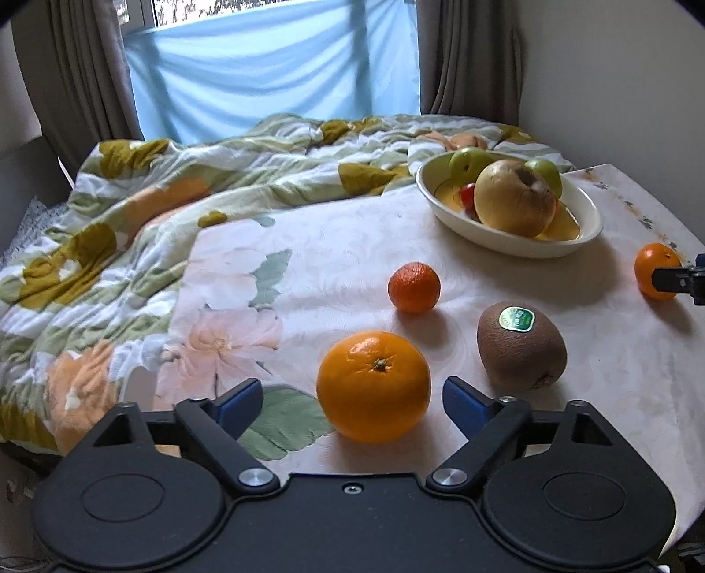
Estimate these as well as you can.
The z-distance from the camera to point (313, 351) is 0.21 meters.
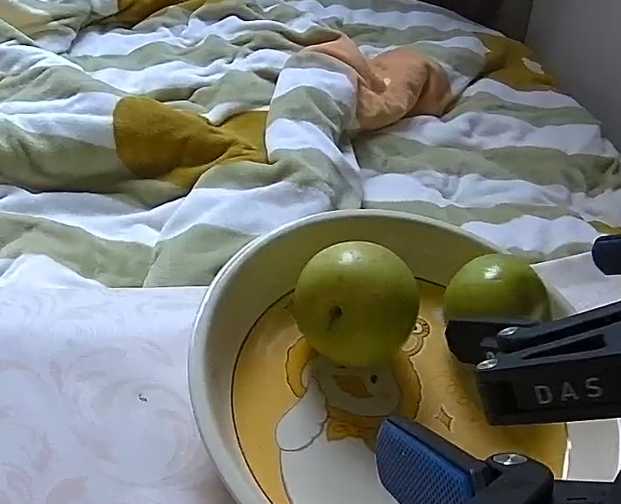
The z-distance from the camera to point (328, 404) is 0.26 meters.
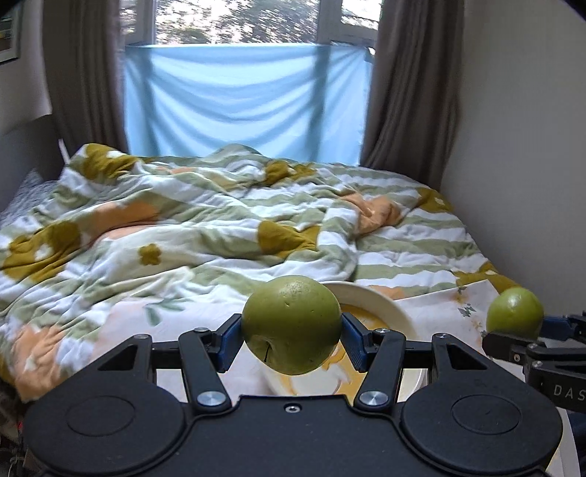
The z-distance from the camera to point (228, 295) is 0.59 meters.
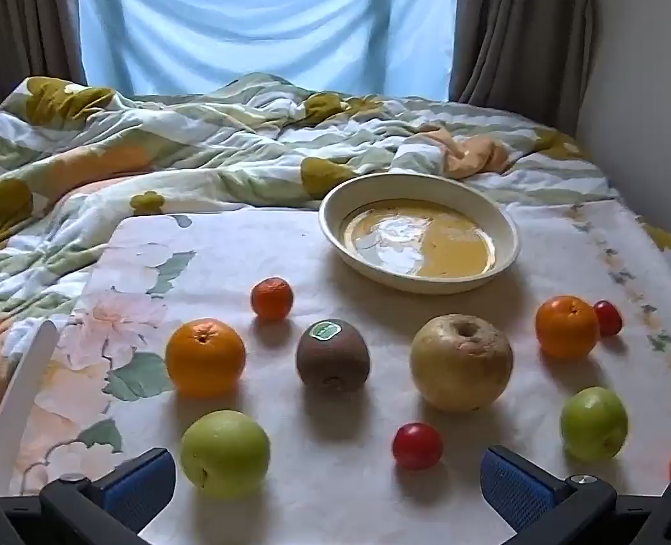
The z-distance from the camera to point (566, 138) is 1.25 meters.
